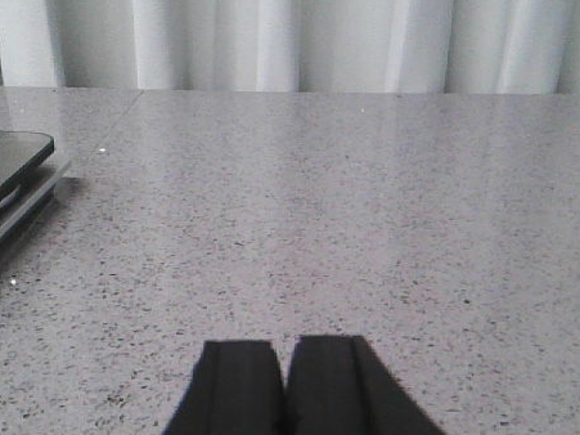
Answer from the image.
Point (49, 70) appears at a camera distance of 674 mm.
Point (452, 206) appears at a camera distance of 416 mm.
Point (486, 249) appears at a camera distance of 363 mm.
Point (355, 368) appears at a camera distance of 97 mm.
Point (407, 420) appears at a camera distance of 81 mm.
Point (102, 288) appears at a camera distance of 313 mm.
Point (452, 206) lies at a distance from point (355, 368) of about 334 mm.
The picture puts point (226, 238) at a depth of 366 mm.
